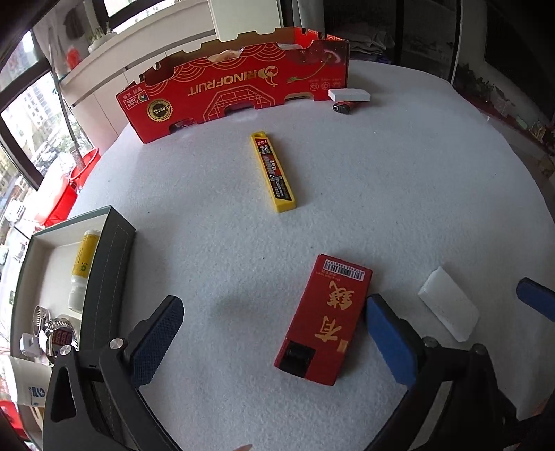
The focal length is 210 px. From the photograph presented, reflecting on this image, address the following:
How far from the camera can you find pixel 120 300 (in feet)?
0.418

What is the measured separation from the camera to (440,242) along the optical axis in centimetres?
12.0

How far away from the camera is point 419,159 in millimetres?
163

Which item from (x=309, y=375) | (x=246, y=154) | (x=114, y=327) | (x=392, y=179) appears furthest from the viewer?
(x=246, y=154)

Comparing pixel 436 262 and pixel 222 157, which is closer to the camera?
pixel 436 262

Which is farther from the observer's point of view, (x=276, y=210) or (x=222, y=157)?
(x=222, y=157)

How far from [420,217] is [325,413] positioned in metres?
0.146

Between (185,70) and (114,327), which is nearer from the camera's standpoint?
(114,327)

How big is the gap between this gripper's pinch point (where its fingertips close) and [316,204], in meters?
0.069

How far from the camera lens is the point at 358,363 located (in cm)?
9.4

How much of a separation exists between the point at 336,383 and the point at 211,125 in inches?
11.02

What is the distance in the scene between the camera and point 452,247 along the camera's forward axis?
0.116m

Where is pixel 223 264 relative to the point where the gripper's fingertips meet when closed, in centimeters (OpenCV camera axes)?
(-3.1, -1.7, 0.4)

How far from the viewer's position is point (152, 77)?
0.782ft

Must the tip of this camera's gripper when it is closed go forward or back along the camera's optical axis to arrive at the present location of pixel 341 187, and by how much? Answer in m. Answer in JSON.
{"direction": "forward", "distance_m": 0.023}

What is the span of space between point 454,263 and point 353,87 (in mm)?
288

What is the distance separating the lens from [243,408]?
0.089 metres

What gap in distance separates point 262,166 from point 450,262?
0.162 meters

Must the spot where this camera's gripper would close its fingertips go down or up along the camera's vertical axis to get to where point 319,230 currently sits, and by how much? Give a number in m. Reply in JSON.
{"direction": "up", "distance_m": 0.039}

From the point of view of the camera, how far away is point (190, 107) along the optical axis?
21.2 centimetres

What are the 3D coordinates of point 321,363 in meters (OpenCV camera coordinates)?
(0.024, 0.062, 0.090)

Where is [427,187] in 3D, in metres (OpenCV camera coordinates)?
(0.134, -0.042, 0.145)

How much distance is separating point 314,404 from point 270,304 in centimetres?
6.4

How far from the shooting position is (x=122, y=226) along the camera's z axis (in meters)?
0.139

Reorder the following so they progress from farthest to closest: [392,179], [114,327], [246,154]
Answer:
1. [246,154]
2. [392,179]
3. [114,327]

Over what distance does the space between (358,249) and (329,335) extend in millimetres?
58

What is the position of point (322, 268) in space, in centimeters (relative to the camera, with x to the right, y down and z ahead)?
(2.8, 1.7, 11.5)
